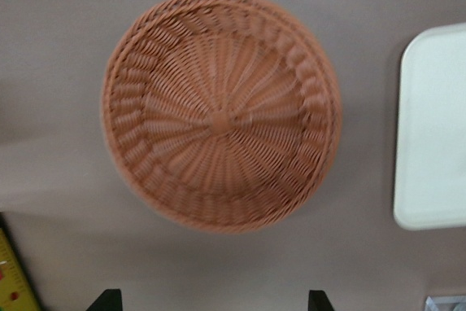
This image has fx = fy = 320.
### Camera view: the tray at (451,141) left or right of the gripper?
Right

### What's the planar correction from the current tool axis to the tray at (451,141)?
296mm to the right; 78mm up

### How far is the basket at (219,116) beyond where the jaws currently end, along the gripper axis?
Approx. 280mm

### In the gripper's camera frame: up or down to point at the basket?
Up

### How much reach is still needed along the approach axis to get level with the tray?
Approx. 272mm

